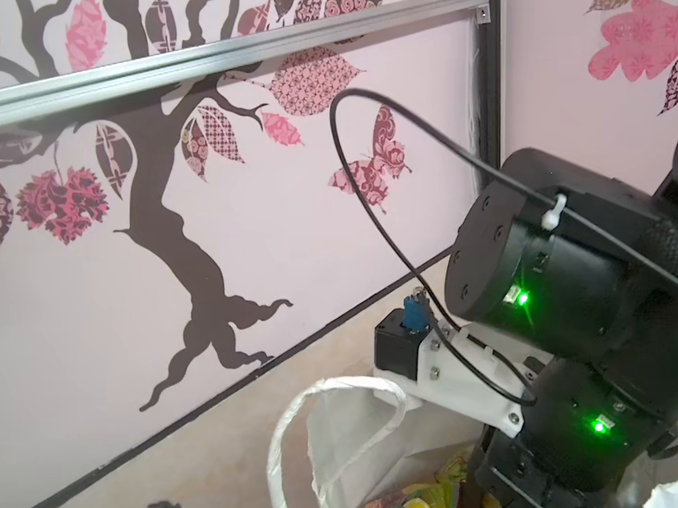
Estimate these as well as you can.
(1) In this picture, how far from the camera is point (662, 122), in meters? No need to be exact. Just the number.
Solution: 0.68
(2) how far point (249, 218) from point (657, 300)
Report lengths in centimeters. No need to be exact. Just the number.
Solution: 60
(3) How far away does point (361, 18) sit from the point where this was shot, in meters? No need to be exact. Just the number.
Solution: 0.68
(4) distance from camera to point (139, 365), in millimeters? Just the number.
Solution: 667
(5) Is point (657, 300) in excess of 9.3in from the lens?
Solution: No.
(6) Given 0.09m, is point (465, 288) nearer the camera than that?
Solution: No.
